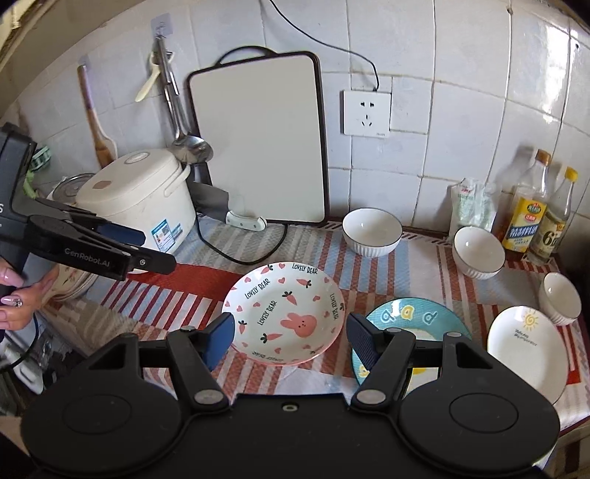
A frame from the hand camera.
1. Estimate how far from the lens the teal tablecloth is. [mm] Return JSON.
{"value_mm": null}
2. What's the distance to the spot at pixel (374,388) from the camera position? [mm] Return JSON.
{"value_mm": 60}
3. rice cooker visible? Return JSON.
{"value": true}
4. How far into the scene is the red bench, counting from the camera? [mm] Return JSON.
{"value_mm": null}
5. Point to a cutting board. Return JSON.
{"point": [260, 138]}
